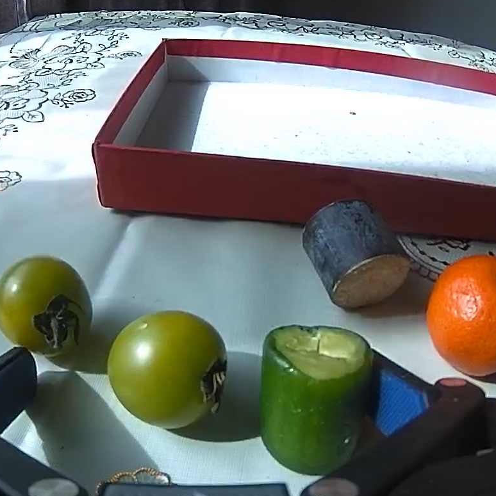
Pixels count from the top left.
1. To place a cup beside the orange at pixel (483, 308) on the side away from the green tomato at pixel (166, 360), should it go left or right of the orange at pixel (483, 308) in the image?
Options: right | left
right
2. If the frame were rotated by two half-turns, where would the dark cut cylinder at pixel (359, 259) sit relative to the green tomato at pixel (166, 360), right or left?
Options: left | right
right
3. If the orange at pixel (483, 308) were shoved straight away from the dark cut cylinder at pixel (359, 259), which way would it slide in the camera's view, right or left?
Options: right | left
right
